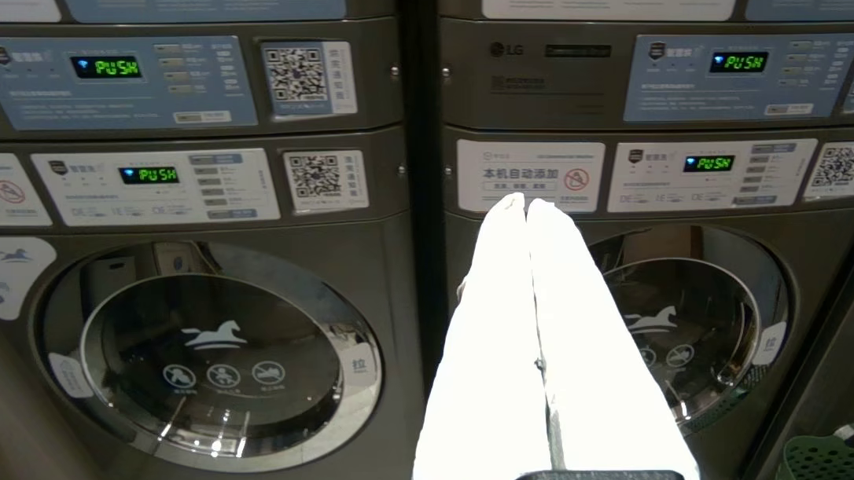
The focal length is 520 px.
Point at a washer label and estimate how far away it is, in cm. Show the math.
Position in the image: (553, 170)
Endpoints: (457, 175), (600, 178)
Size in pixels = sqrt((600 - 457)^2 + (178 - 175)^2) = 143 px
Physical size: about 19.2 cm
Depth = focal length * physical size / size in pixels = 520 * 19.2 / 143 = 69.8 cm
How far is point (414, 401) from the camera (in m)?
0.977
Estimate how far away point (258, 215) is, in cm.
69.8
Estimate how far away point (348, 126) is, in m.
0.647
